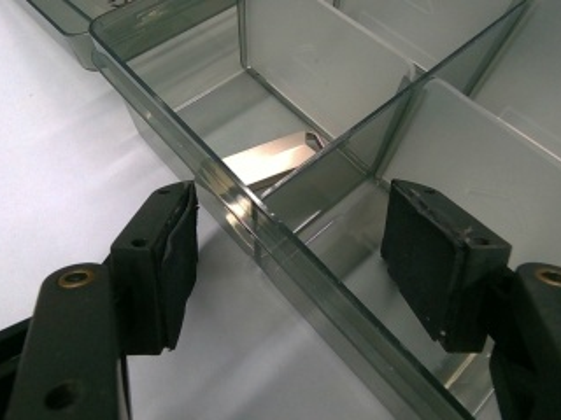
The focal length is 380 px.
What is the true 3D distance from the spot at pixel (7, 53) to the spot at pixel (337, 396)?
0.169 m
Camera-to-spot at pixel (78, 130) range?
0.128 m
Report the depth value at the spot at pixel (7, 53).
0.144 m
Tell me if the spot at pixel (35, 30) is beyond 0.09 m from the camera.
yes
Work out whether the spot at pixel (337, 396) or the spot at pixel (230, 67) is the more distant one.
the spot at pixel (230, 67)
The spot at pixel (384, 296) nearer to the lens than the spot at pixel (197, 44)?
yes
